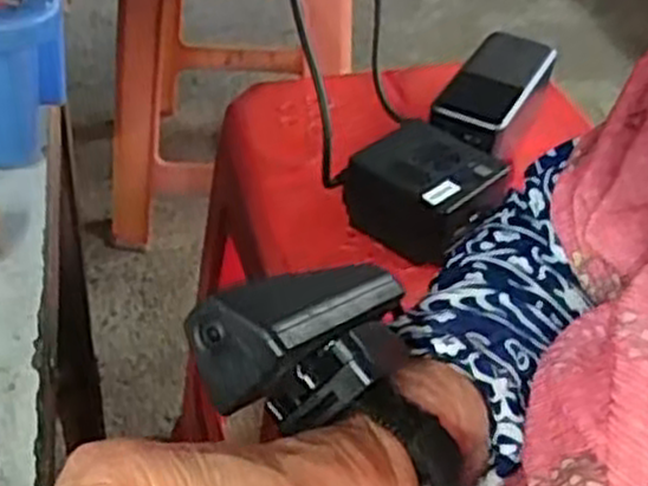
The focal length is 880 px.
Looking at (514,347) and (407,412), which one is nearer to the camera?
(407,412)

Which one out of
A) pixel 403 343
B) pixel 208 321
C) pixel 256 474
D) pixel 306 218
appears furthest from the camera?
pixel 306 218

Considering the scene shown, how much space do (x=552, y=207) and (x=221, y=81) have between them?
1.508 meters

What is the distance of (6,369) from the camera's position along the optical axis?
0.943ft

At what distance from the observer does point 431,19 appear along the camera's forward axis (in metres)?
2.055

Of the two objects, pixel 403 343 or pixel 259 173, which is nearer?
pixel 403 343

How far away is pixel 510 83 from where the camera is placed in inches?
25.45

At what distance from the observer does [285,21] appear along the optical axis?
2028mm

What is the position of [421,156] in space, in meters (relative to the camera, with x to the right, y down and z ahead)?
(0.062, -0.055, 0.568)

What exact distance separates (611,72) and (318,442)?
187.8 cm

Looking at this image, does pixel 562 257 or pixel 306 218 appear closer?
pixel 562 257

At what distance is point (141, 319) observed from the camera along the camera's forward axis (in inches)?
48.24

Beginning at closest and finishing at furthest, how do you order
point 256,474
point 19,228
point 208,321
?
point 256,474
point 208,321
point 19,228

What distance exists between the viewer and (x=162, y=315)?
123.5 centimetres

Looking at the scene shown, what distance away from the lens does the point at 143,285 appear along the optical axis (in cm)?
128.2

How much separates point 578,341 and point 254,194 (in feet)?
1.194

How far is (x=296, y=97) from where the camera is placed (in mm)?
702

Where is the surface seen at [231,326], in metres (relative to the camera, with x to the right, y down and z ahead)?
(-0.025, 0.023, 0.237)

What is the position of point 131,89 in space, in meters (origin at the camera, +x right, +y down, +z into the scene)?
(-0.264, -0.211, 1.208)

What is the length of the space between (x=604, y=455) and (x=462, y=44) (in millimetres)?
1872

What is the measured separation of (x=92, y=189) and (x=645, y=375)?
1.370 meters

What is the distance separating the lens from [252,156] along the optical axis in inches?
25.46

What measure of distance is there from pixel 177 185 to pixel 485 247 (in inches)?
39.00
